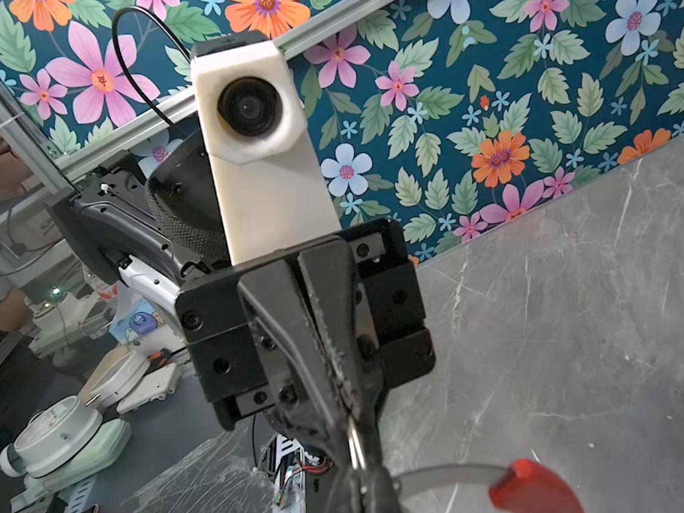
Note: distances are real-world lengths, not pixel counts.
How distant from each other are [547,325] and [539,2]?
1.490ft

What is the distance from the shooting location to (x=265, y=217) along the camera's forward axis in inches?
6.56

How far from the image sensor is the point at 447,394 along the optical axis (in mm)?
503

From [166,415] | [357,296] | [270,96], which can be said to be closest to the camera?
[270,96]

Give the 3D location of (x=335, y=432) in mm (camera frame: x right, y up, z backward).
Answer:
(-1, -42, -106)

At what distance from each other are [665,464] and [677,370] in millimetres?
95

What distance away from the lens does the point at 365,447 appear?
0.102 m

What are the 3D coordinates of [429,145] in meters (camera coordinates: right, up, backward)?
(0.153, 0.178, -0.698)

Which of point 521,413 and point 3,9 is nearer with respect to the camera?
point 521,413

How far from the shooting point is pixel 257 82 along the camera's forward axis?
0.461 feet

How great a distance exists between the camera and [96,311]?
1.194 meters

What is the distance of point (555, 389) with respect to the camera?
441mm

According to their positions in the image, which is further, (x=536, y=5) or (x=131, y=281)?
(x=536, y=5)

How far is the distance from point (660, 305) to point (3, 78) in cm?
88.8

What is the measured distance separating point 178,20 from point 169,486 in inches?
23.99

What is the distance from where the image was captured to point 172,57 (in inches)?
23.73

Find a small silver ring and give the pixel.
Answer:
[355,443]

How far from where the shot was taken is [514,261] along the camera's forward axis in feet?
2.017
